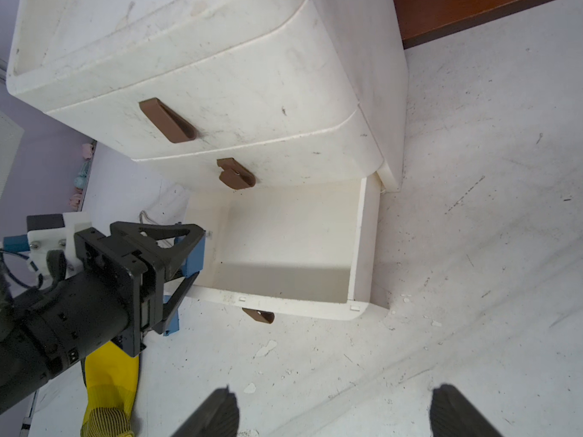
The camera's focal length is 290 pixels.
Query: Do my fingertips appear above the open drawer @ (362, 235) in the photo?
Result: No.
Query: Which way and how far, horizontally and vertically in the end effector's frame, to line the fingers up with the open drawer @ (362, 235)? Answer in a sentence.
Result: The sideways and vertical offset from the gripper's axis to the open drawer @ (362, 235) is 2.8 cm right and 3.0 cm down.
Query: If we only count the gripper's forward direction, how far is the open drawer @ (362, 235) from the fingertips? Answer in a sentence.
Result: The gripper's remaining advance to be level with the open drawer @ (362, 235) is 18.1 cm.
